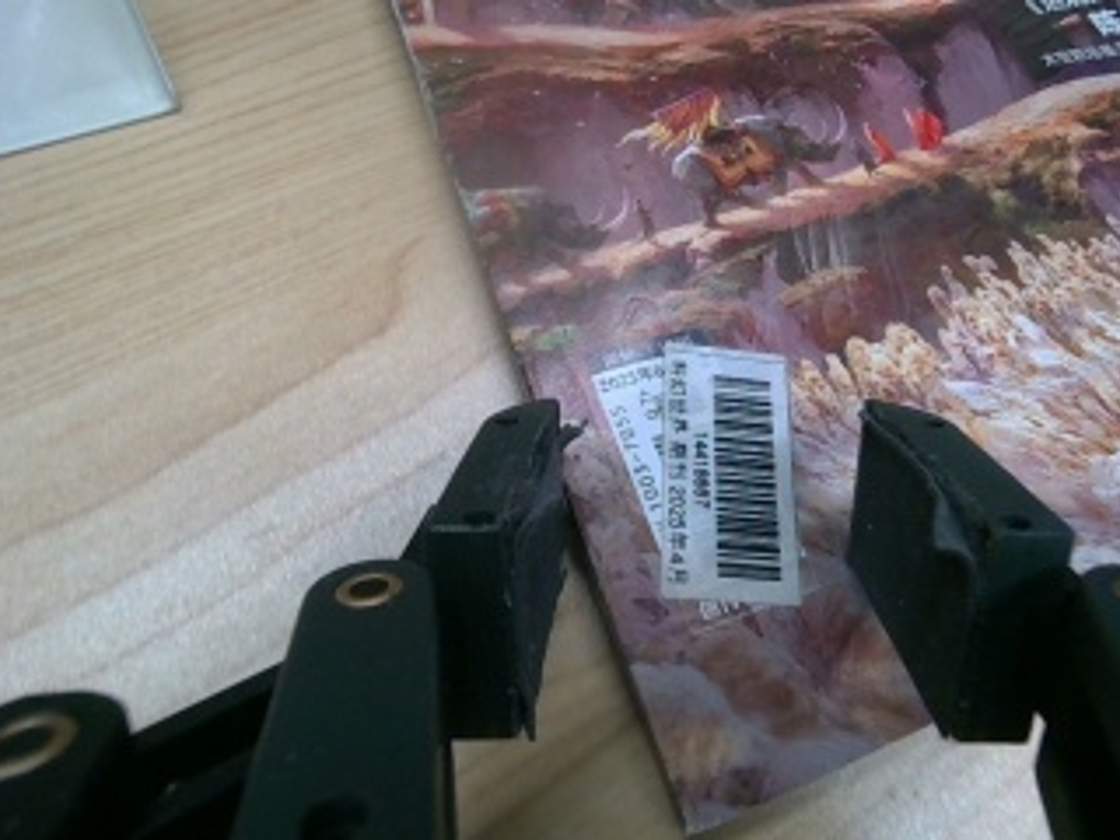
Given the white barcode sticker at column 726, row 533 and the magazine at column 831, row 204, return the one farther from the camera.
The magazine

